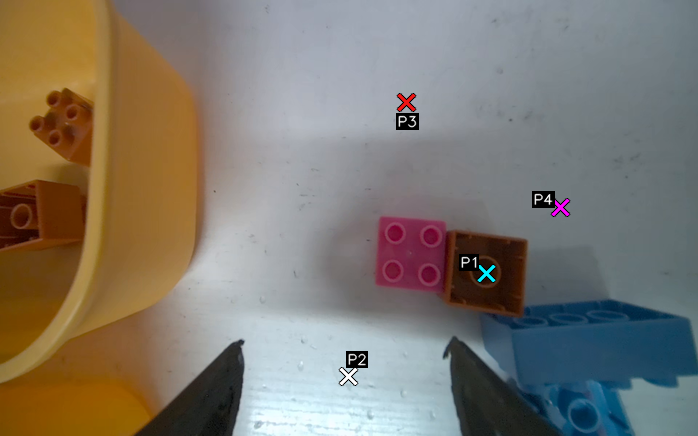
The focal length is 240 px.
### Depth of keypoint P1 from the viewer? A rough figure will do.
0.12 m

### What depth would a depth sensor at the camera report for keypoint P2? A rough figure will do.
0.13 m

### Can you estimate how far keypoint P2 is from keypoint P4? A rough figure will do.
0.14 m

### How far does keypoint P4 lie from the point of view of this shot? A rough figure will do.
0.13 m

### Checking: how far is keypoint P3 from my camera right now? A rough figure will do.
0.14 m

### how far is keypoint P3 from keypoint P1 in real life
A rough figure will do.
0.10 m

